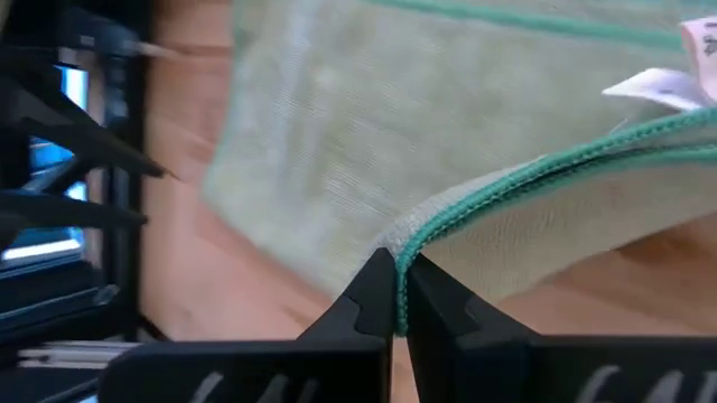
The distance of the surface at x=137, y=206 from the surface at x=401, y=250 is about 418 millimeters.
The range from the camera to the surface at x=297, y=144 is 267 millimeters.
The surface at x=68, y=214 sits 191 millimeters from the camera.
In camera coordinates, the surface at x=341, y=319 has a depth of 65 millimeters.
